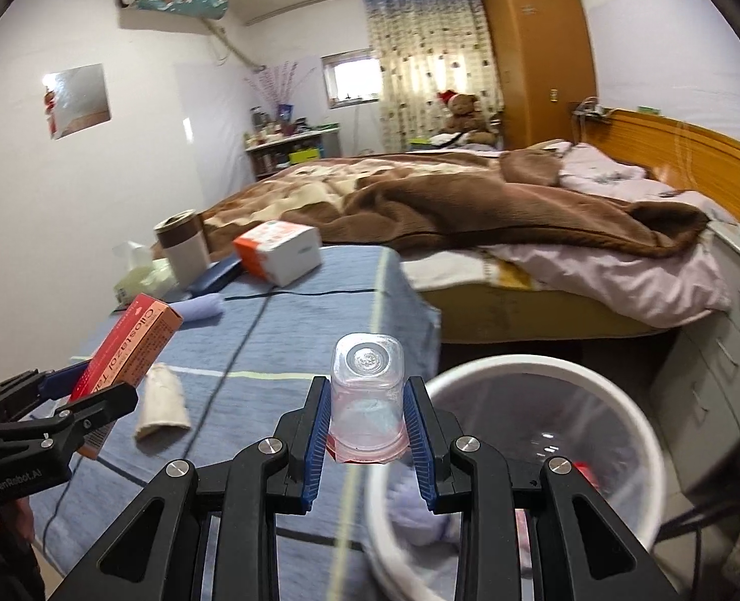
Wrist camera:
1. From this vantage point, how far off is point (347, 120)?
roughly 243.7 centimetres
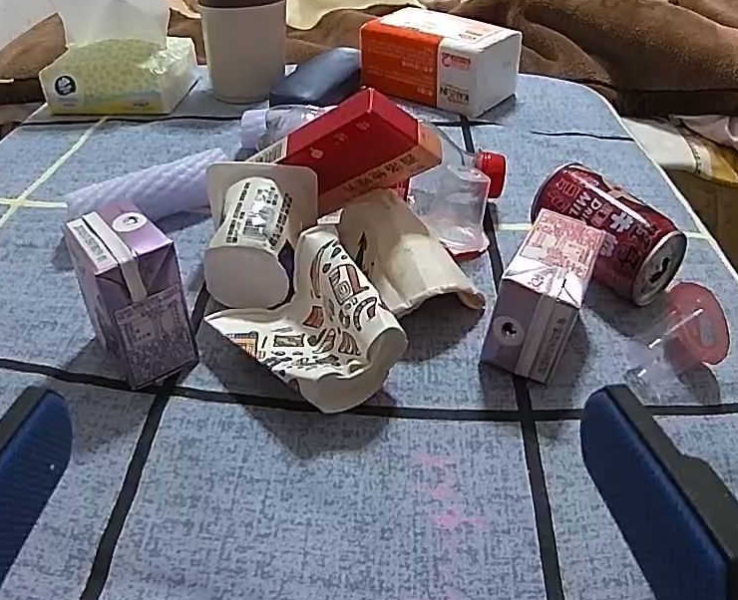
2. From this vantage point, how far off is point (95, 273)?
roughly 22.6 centimetres
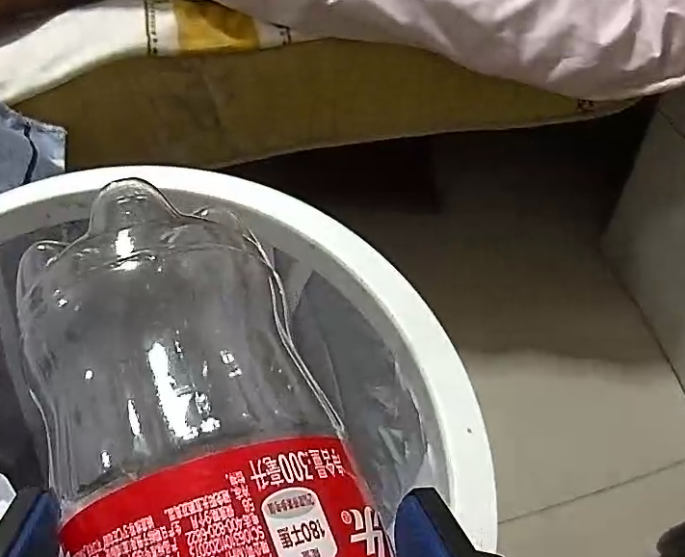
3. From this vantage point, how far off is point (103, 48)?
roughly 51.5 centimetres
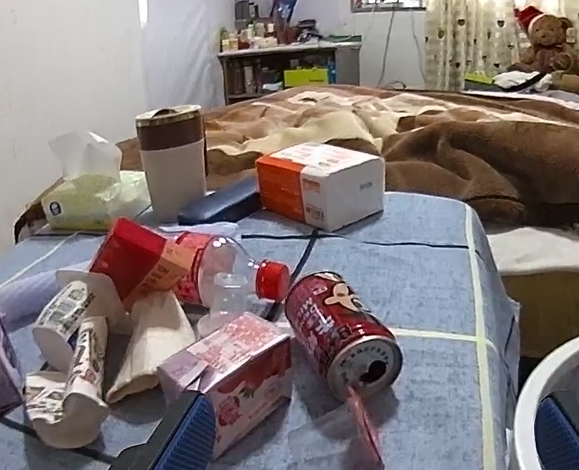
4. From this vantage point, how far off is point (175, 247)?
roughly 32.4 centimetres
